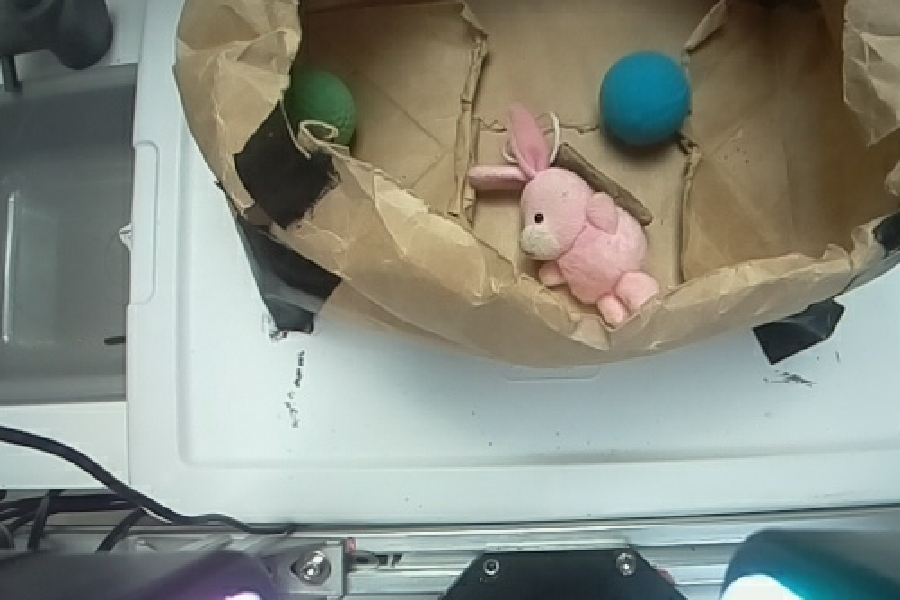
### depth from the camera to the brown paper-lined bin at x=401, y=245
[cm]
It's roughly 16.1 centimetres from the lens.

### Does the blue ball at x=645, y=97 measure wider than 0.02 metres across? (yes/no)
Yes.

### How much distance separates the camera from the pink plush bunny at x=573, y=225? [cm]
Looks like 25.1 centimetres.

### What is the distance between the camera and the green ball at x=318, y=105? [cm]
Maybe 25.5 centimetres.

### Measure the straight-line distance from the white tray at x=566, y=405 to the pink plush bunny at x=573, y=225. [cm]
About 8.3 centimetres apart.

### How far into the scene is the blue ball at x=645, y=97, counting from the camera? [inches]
It's 10.2 inches away.

